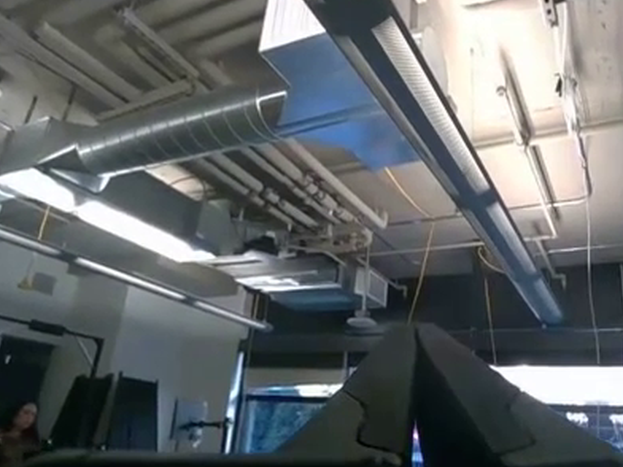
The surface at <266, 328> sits 18 feet from the camera.
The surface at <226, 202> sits 14 feet from the camera.
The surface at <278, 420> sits 17 feet from the camera.
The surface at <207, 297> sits 17 feet from the camera.
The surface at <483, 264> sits 16 feet from the camera.
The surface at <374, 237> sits 15 feet from the camera.
